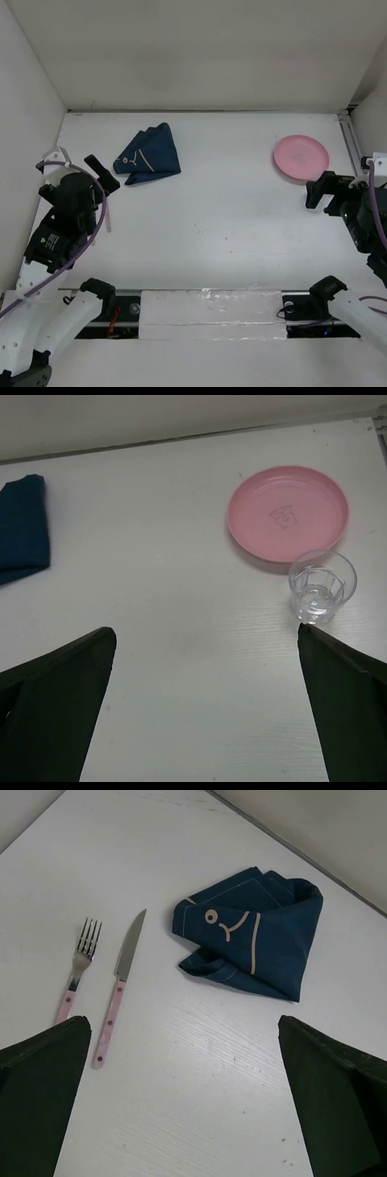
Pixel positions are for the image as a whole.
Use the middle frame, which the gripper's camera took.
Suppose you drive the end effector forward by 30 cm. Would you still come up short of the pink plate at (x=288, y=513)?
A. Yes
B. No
A.
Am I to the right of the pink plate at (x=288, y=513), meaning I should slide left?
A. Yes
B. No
B.
